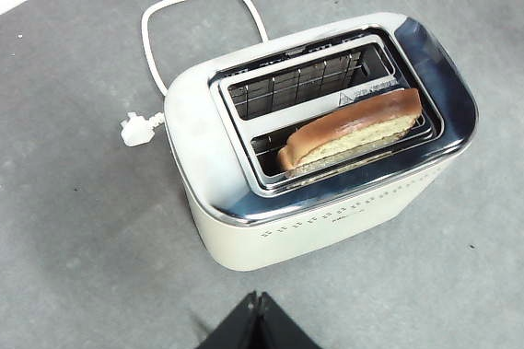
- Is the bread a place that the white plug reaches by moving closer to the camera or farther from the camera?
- closer
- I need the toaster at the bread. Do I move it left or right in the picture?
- right
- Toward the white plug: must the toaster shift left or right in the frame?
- left
